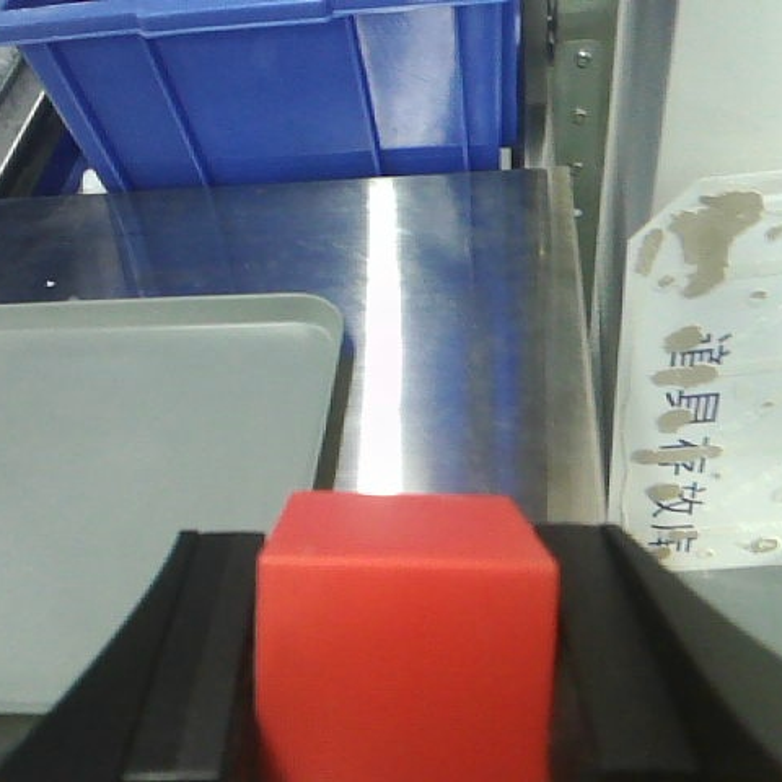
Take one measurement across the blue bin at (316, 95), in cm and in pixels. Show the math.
Actual span ~ 31.2 cm
Edges: (51, 95), (517, 95)
Span in the image = 517 - 51 = 466 px
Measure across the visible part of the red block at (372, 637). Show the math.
Actual span ~ 3.2 cm
Edges: (256, 637), (554, 637)
Span in the image = 554 - 256 = 298 px
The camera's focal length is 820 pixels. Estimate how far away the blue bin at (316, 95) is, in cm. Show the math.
Distance = focal length * actual span / span in the image = 820 * 31.2 / 466 = 54.9 cm
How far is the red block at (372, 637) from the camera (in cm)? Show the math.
Distance = focal length * actual span / span in the image = 820 * 3.2 / 298 = 8.8 cm
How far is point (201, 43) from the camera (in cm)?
50.9
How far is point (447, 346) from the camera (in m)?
0.442
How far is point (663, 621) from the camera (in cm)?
8.6
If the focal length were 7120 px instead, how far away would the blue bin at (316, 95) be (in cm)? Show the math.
Distance = focal length * actual span / span in the image = 7120 * 31.2 / 466 = 476.7 cm
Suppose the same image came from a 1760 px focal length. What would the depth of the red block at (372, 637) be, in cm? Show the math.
Distance = focal length * actual span / span in the image = 1760 * 3.2 / 298 = 18.9 cm
